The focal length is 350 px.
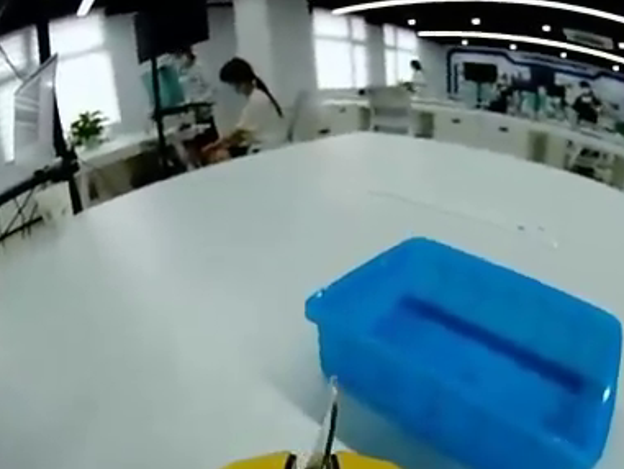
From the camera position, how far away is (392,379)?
0.151 m

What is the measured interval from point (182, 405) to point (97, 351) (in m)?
0.103

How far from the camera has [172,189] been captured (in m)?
0.639

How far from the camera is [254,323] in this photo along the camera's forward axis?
0.251 metres

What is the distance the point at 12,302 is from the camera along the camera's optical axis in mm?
300

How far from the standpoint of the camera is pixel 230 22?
4317mm

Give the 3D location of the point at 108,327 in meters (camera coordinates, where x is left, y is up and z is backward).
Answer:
(0.174, -0.074, -0.253)

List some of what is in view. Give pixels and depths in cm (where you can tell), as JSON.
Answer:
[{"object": "container", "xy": [469, 359], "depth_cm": 19.8}, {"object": "tweezers", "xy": [321, 453]}]

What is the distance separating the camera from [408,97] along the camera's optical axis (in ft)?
8.773

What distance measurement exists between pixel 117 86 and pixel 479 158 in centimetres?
440.0

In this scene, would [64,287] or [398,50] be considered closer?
[64,287]

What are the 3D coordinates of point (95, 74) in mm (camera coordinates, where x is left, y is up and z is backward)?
(2641, 2110, -3394)

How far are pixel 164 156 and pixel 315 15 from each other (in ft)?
14.299

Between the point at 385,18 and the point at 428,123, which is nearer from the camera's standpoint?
the point at 428,123

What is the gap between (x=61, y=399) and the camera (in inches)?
6.95

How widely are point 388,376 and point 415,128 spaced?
117.10 inches

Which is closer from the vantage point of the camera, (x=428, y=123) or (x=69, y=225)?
(x=69, y=225)

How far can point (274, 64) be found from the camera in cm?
386.3
